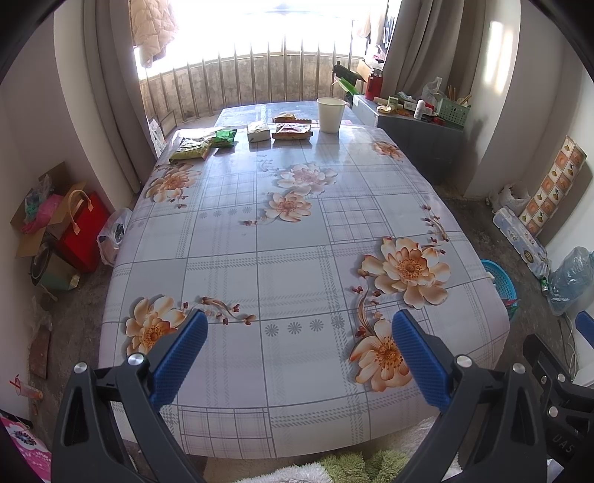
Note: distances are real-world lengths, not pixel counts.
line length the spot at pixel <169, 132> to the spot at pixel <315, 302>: 2.19 meters.
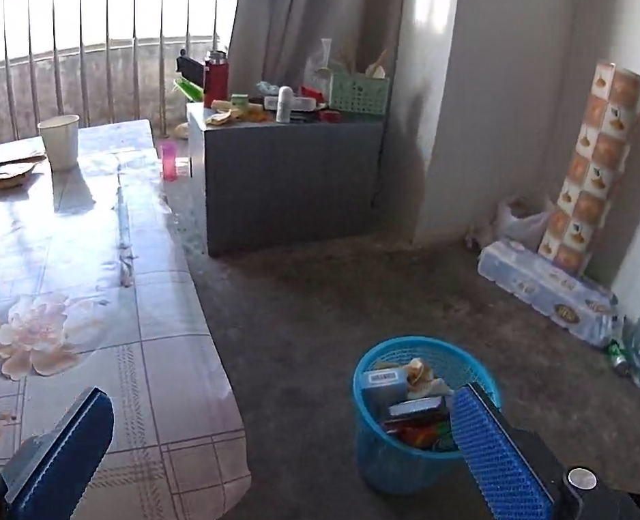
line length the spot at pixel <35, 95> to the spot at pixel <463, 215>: 2.24 meters.
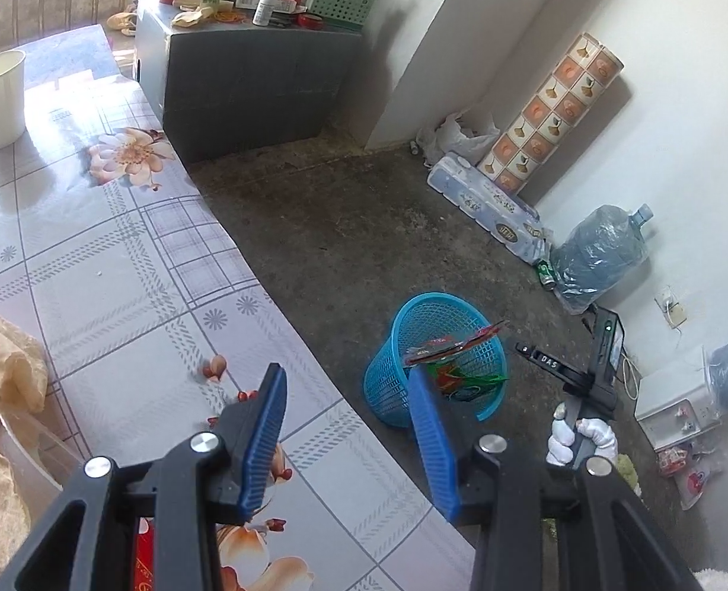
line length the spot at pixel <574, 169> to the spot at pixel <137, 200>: 1.50 meters.
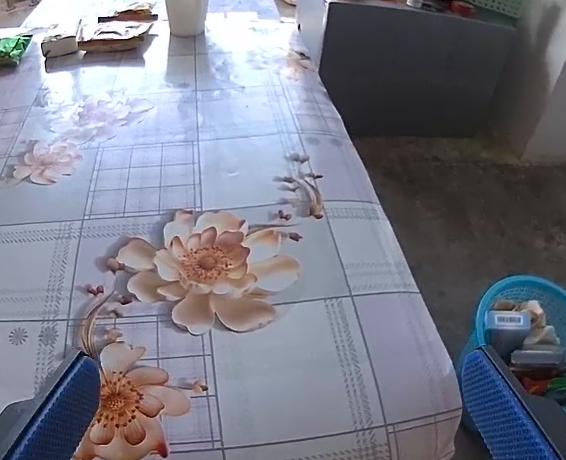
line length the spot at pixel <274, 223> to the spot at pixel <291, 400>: 0.15 meters.
